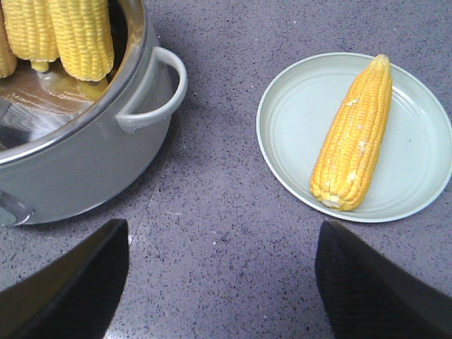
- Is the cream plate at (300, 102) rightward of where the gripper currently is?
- yes
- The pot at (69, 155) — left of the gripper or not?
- yes
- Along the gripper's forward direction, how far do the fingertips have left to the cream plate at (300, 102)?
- about 0.287 m
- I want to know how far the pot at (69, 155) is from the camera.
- about 0.249 m
